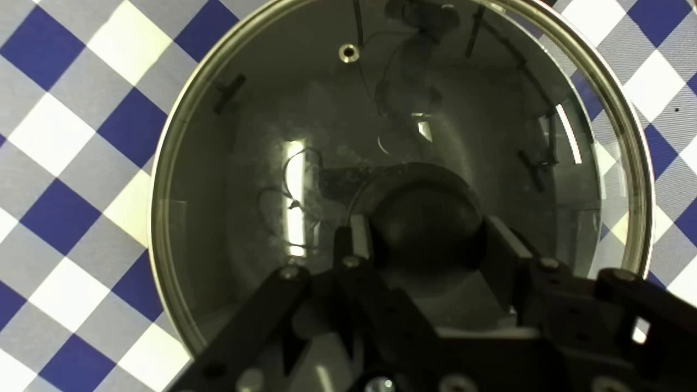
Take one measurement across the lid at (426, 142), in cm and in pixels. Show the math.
Physical size ~ 23.8 cm
Edge pixels: (153, 192), (630, 105)
Apparent size = sqrt((630 - 153)**2 + (192 - 105)**2) = 485 px
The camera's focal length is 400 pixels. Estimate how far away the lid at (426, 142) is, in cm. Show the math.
Depth = focal length * physical size / apparent size = 400 * 23.8 / 485 = 19.6 cm
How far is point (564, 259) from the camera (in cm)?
20.9
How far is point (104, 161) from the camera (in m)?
0.294
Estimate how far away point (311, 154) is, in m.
0.205
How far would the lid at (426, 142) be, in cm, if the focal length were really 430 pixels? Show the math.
Depth = focal length * physical size / apparent size = 430 * 23.8 / 485 = 21.1 cm
